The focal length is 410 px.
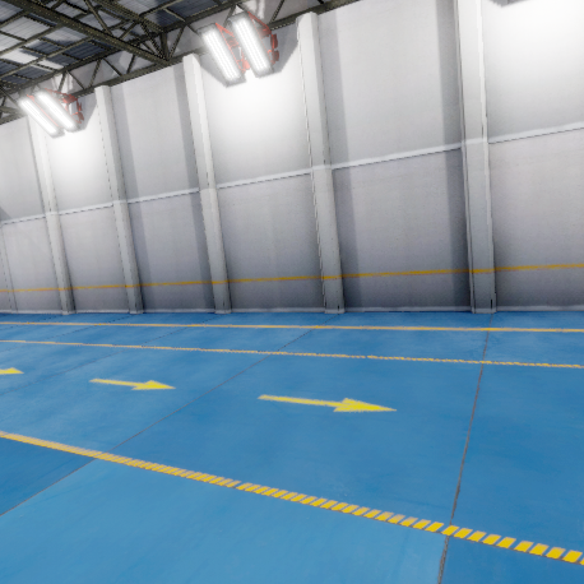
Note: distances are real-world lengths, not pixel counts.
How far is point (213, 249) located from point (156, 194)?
123 inches

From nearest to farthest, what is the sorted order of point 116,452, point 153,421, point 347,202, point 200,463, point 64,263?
point 200,463
point 116,452
point 153,421
point 347,202
point 64,263

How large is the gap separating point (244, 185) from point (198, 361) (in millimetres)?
6168

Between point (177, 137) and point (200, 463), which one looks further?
point (177, 137)

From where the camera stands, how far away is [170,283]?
1473cm

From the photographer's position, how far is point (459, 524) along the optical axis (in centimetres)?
318

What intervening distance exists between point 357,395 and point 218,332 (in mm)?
5876

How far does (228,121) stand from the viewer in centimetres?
1238

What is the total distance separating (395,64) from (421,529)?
10.1m

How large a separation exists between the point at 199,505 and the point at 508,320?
750cm

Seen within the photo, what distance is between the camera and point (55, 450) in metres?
5.43

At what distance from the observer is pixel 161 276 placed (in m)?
14.9

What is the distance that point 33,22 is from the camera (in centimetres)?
1226

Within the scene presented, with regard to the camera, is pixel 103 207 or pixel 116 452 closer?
pixel 116 452

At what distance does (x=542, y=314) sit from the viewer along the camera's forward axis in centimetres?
886

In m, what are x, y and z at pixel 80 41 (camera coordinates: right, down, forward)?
(-6.72, -8.08, 13.42)

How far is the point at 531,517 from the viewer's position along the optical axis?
124 inches

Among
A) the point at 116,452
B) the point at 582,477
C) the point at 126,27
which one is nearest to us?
the point at 582,477

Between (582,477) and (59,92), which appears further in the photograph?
(59,92)

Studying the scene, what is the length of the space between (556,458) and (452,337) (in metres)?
4.32

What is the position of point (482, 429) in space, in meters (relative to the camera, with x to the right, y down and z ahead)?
(2.16, 1.54, 4.50)

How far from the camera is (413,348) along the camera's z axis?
7.60 metres

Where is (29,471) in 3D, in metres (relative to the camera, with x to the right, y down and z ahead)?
(-2.96, 2.03, 5.01)
